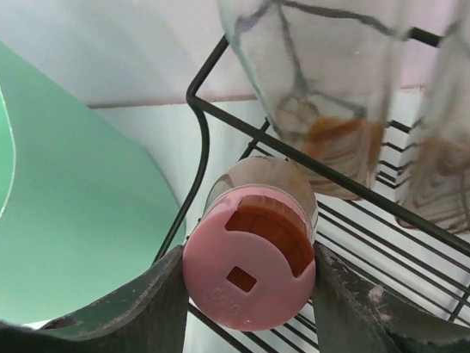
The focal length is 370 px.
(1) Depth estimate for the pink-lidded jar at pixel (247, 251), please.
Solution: 0.121 m
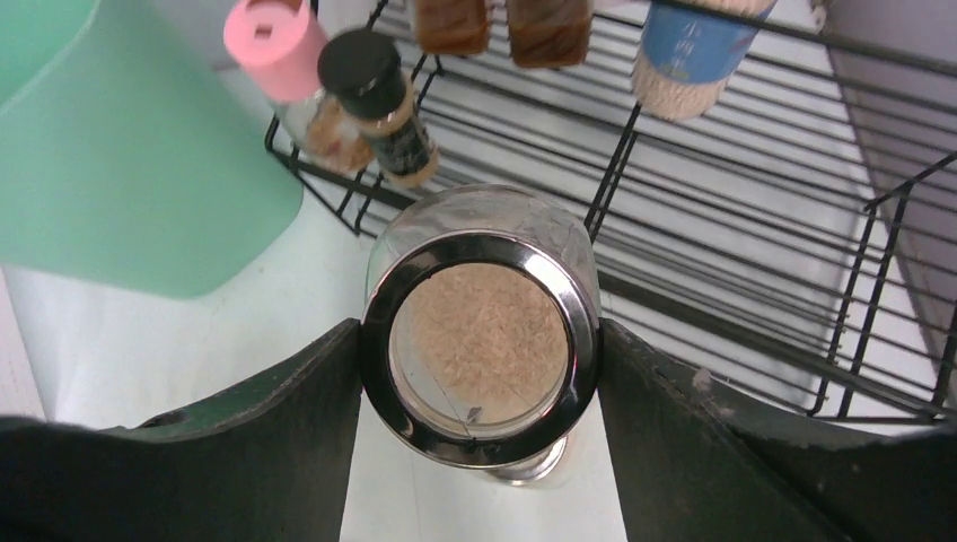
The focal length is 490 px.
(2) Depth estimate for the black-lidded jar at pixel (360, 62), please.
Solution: 0.230 m
